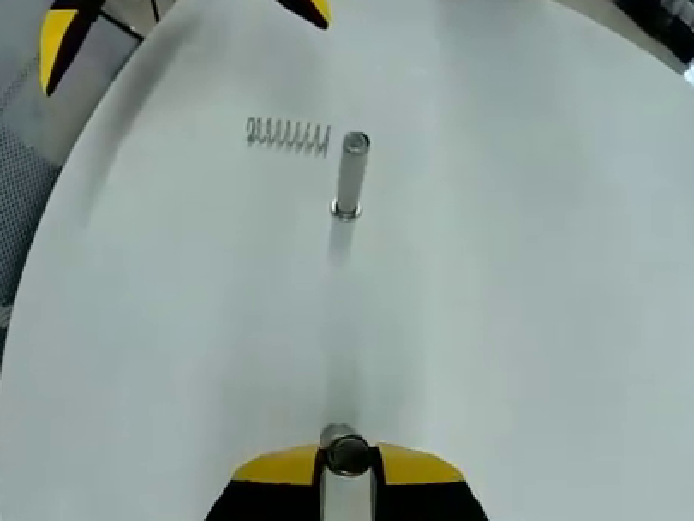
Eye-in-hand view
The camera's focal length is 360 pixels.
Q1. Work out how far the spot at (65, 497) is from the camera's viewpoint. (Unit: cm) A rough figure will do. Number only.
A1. 12

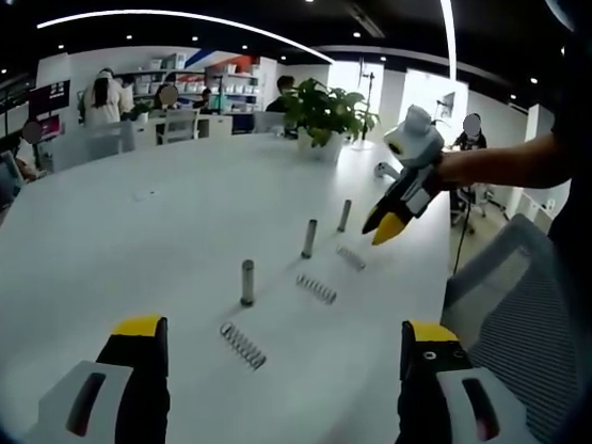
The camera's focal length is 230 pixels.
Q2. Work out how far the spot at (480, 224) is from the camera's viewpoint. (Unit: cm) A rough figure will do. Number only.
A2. 260

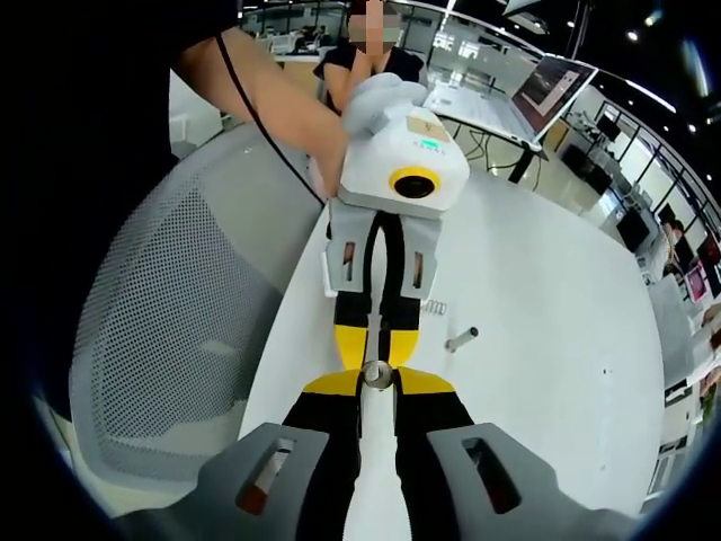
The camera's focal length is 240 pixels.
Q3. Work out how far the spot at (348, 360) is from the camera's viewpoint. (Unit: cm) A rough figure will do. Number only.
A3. 15

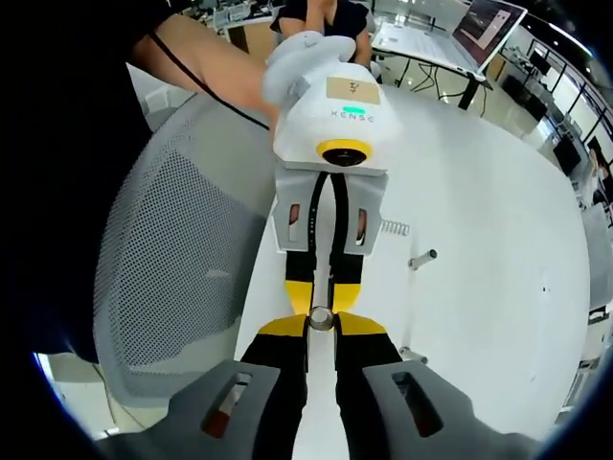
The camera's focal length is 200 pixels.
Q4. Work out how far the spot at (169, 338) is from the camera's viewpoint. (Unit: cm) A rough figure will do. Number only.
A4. 16

